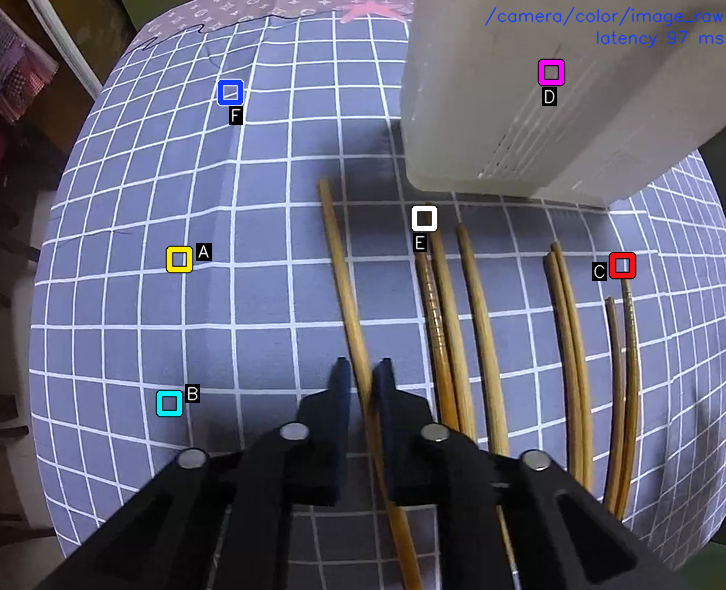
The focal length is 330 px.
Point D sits 2.7 inches from the camera.
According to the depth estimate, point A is 5.4 inches from the camera.
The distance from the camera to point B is 4.8 inches.
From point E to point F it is 5.6 inches.
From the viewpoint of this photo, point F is 6.4 inches away.
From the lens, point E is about 5.8 inches away.
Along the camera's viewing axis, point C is 5.8 inches out.
